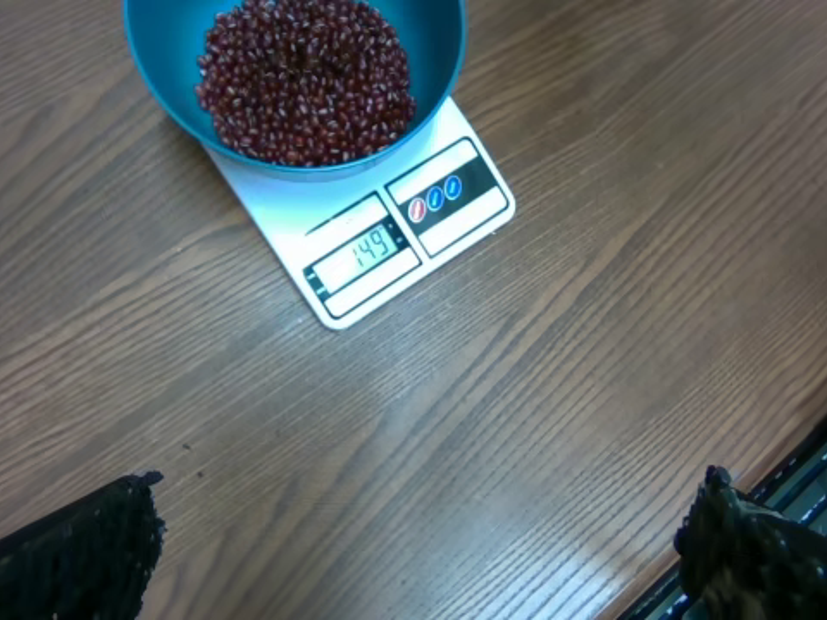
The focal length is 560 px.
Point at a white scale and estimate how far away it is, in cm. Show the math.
Location: (364, 231)
Opposite edges: (271, 245), (464, 118)
Span in the image = √((464 - 271)² + (245 - 118)²) = 231 px
True span ≈ 15.1 cm
Depth = focal length · true span / span in the image = 560 · 15.1 / 231 = 36.6 cm
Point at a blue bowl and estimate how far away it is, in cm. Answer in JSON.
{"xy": [167, 24], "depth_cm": 29.7}
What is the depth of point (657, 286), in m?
0.407
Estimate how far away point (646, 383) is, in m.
0.397
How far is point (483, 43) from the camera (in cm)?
40.7
